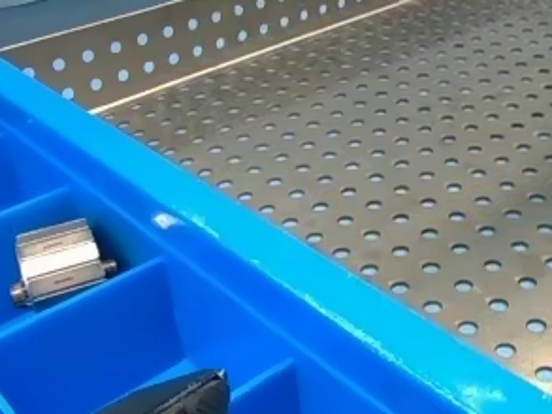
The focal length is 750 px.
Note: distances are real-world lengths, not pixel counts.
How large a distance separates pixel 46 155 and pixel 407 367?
159 millimetres

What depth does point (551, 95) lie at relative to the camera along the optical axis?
1.278ft

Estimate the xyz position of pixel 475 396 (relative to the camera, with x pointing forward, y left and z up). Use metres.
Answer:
(0.123, -0.034, -0.033)

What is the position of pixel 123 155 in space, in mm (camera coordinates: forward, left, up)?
(217, 41, 14)

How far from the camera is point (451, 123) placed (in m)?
0.375

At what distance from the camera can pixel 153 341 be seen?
21.3 centimetres

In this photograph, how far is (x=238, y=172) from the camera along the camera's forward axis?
0.356 m

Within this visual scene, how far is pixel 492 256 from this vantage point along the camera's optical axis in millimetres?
271

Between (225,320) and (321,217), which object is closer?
(225,320)

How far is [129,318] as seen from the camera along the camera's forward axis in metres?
0.205

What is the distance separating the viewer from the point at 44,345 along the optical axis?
0.637 feet

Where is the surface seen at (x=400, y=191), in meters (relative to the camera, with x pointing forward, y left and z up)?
(0.323, -0.054, 0.007)

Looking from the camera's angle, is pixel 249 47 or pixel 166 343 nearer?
pixel 166 343

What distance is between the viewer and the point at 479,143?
35.2 cm

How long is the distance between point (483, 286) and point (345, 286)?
119 millimetres

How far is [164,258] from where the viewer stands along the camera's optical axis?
204 mm

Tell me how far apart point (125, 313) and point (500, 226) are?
154mm

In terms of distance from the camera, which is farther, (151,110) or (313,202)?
(151,110)

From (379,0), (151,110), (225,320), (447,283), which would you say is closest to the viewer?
(225,320)

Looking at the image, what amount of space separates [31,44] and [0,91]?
16.1cm

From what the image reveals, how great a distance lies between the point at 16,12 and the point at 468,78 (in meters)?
0.323

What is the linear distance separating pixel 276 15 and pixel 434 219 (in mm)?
239

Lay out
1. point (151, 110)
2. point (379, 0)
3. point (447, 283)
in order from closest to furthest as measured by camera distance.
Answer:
point (447, 283), point (151, 110), point (379, 0)
